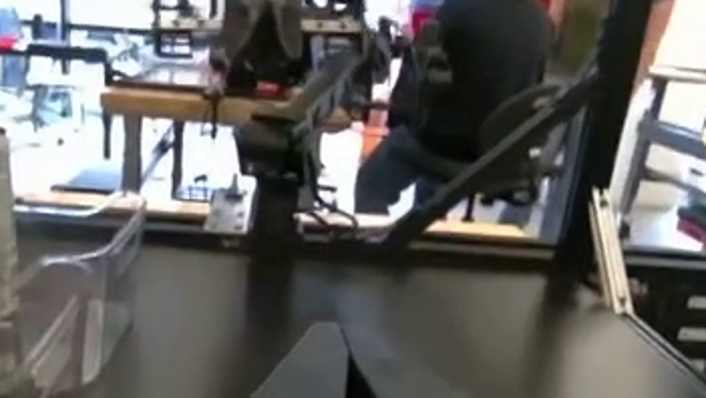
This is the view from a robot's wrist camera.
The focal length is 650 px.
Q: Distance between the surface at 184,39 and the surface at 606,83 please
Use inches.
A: I'd say 19.7 in.
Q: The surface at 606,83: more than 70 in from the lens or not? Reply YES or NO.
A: NO.
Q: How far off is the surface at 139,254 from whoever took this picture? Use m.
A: I'd estimate 0.651 m.
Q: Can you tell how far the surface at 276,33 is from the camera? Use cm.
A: The depth is 53.1 cm.
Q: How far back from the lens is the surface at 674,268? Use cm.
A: Its depth is about 84.0 cm.
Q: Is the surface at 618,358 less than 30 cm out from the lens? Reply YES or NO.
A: NO.
